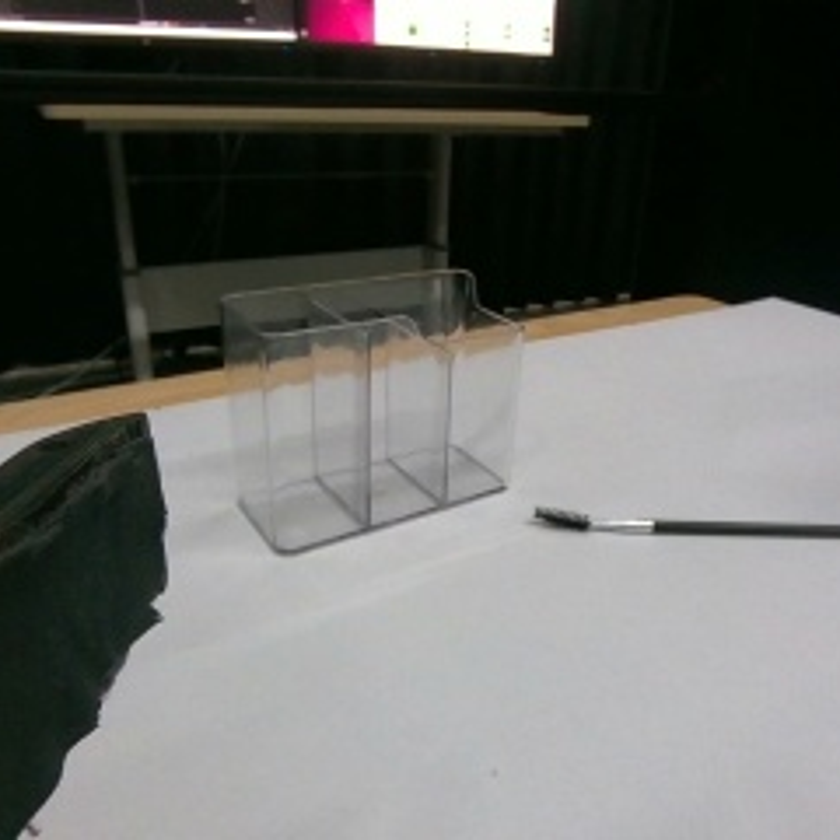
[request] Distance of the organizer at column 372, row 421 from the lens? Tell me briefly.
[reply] It's roughly 32.9 cm from the lens.
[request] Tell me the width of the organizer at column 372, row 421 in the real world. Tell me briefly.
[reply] roughly 13.3 cm
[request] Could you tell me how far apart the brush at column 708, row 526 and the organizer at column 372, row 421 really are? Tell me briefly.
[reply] approx 16.9 cm
